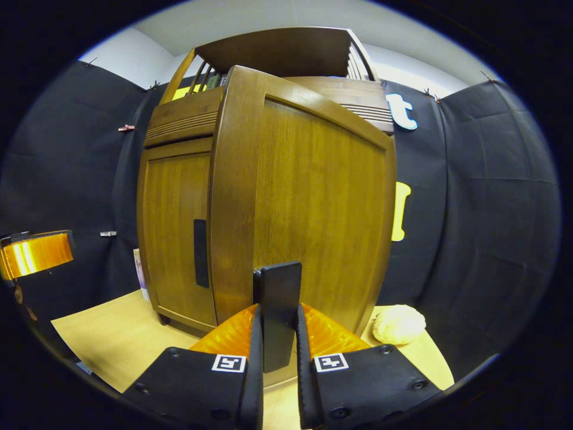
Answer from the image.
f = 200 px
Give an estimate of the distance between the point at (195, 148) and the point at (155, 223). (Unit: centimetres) Estimated: 22.2 cm.
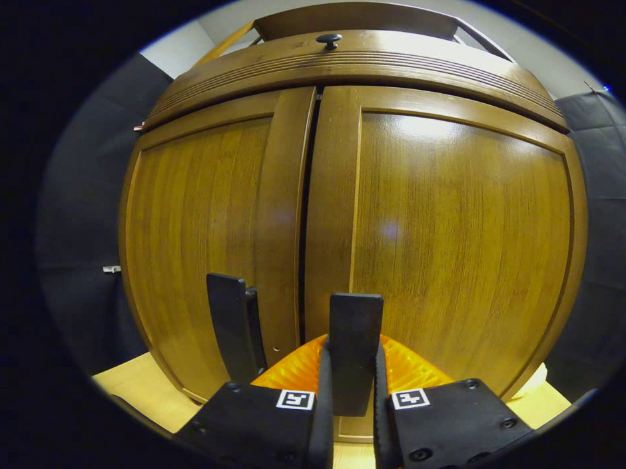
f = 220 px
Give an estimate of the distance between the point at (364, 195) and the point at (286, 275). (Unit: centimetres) Estimated: 9.3 cm.
